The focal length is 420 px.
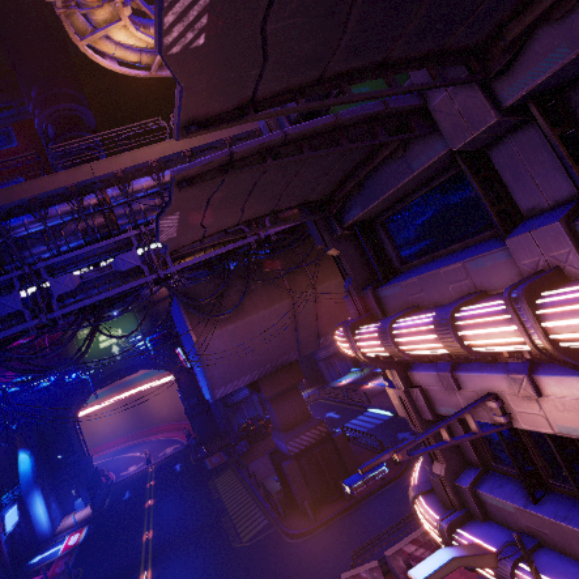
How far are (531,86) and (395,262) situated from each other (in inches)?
204

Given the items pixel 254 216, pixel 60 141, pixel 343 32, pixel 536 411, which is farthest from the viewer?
pixel 60 141

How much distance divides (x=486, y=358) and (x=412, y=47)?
5.73m

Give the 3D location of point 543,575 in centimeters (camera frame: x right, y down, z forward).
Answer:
(420, 476, 822)

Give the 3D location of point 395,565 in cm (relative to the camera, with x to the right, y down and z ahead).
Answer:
(369, 988, 1697)

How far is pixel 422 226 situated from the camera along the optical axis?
9006mm

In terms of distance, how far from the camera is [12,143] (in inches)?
2272

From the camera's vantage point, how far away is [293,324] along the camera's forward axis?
24.4 m

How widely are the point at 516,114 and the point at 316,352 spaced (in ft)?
165

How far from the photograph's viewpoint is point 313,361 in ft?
187

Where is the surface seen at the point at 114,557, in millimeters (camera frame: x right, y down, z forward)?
(-12262, 18319, 29846)

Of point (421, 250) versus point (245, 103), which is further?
point (421, 250)

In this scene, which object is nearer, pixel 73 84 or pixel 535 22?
pixel 535 22

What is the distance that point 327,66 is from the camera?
429 centimetres

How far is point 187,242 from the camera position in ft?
28.3

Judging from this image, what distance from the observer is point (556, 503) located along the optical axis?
28.1ft

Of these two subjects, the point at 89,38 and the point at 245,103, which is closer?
the point at 245,103

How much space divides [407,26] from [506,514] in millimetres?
9376

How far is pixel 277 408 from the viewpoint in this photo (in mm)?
25817

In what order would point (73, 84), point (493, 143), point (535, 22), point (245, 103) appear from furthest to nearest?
1. point (73, 84)
2. point (493, 143)
3. point (535, 22)
4. point (245, 103)

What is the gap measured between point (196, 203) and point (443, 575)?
6.74 m

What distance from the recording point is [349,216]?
990cm

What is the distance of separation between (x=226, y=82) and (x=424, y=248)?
667 centimetres
